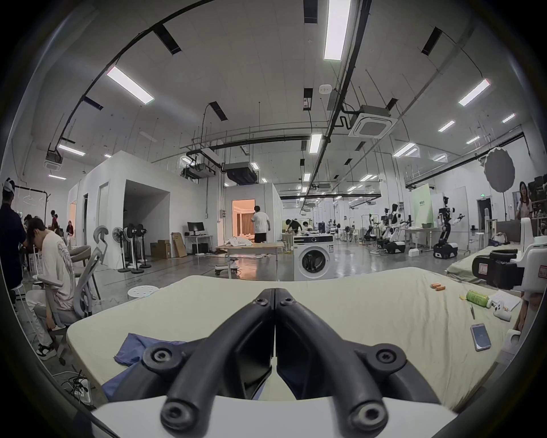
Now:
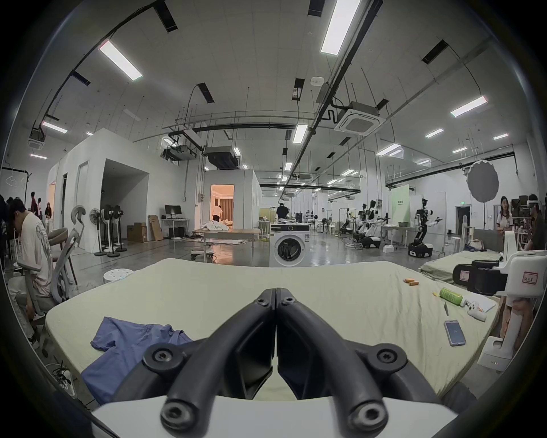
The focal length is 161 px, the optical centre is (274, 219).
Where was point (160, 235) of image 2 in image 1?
[184, 252]
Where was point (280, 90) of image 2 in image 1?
[291, 102]
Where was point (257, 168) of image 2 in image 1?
[276, 181]
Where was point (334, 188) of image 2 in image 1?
[354, 194]
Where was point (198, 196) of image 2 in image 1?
[220, 212]
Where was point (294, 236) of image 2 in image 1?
[318, 247]
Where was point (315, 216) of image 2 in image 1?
[338, 225]
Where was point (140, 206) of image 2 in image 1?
[163, 224]
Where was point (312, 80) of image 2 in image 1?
[321, 88]
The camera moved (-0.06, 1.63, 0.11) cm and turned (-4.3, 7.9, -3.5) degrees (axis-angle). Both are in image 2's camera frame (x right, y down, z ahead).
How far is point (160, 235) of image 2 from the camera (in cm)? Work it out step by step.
Same point in image 1: (184, 252)
Lens distortion: too large to triangulate
Depth ≈ 484.5 cm
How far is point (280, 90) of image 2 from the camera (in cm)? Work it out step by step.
Same point in image 1: (291, 102)
Lens distortion: too large to triangulate
Depth ≈ 454.5 cm
